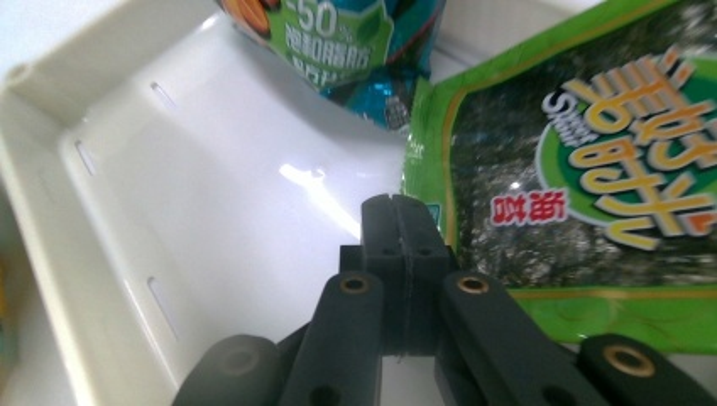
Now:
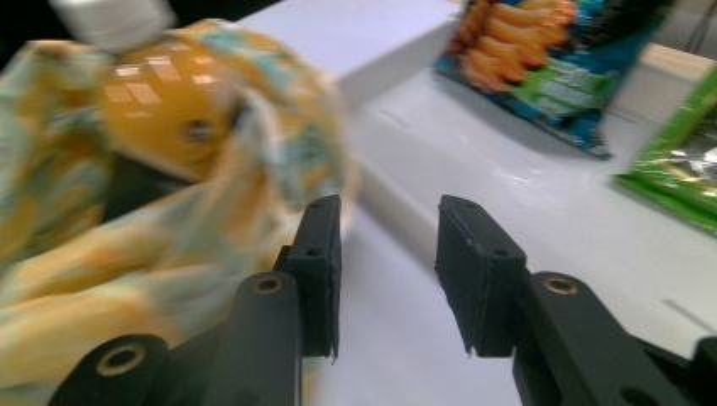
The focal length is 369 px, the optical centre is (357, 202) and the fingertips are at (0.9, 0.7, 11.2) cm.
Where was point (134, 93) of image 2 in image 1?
out of view
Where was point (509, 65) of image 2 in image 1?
[249, 1]
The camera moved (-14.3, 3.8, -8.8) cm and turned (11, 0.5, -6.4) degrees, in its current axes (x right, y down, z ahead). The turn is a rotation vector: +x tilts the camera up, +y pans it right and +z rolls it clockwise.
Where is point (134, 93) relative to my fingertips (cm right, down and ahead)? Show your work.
In image 1: out of view, so can't triangulate
Estimated depth: about 14.3 cm
Right of the camera: about -8.8 cm
Down from the camera: about -4.2 cm
Offset = (right, down, depth) - fingertips = (-8.8, -4.2, 14.3) - (0.9, 0.7, 11.2) = (-9.7, -4.9, 3.1) cm
Between the fingers? no
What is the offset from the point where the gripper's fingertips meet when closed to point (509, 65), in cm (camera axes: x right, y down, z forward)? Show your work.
In image 1: (249, 1)
Lens distortion: small
Without the rotation = (249, 1) rotated by (-11, -0.5, 6.4) degrees = (272, 75)
Disparity in x = 272 - 509 = -237 px
Pixels from centre = 272 - 357 = -85 px
Depth = (focal length * move right - pixels from centre * move ahead) / disparity = (369 * (-14.3) - (-85) * (-8.8)) / (-237) = (-5276.7 - 748) / (-237) = -6024.7 / (-237) = 25.4 cm
Right of the camera: about 10.6 cm
Down from the camera: about -9.5 cm
Offset = (right, down, depth) - fingertips = (10.6, -9.5, 25.4) - (0.9, 0.7, 11.2) = (9.7, -10.2, 14.2) cm
Between the fingers? no
